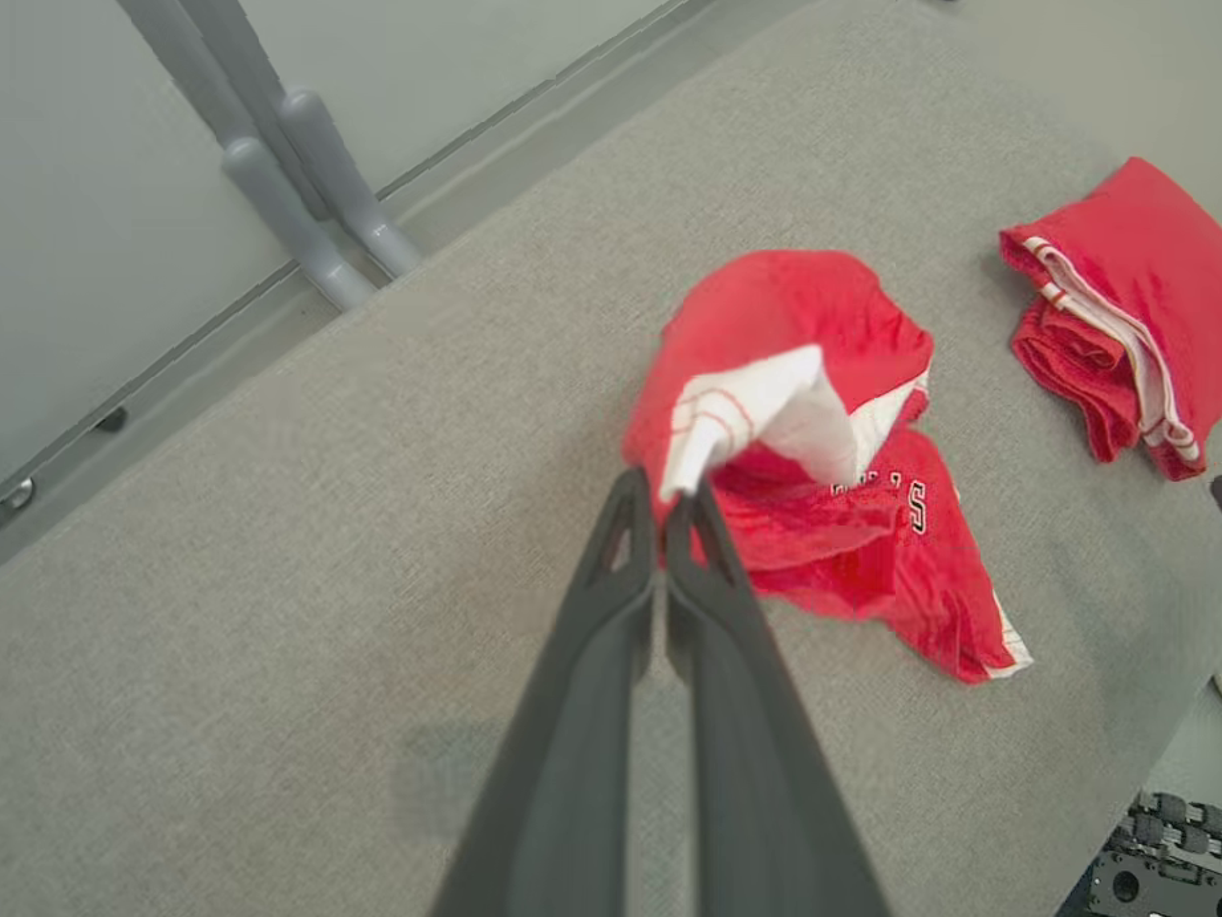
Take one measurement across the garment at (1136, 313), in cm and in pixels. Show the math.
True size ~ 15.1 cm
Endpoints: (1056, 211), (1219, 418)
Size in the image = sqrt((1219 - 1056)**2 + (418 - 211)**2) = 263 px
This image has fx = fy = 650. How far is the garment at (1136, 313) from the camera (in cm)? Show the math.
Depth = focal length * true size / size in the image = 650 * 15.1 / 263 = 37.3 cm
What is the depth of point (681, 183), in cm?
36.6
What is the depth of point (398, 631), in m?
0.296
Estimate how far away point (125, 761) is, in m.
0.276
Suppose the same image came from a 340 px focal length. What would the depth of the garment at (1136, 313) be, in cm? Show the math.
Depth = focal length * true size / size in the image = 340 * 15.1 / 263 = 19.5 cm
